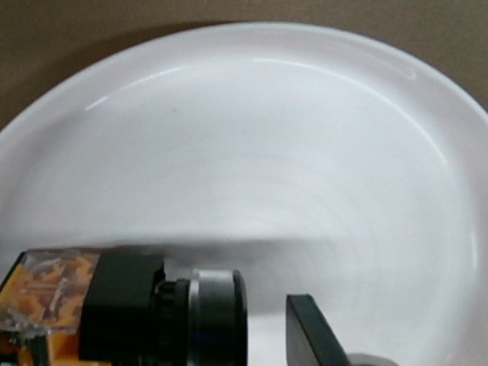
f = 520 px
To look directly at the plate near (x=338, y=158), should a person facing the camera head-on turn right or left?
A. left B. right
A.

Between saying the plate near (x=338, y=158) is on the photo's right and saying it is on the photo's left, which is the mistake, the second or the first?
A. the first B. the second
B.

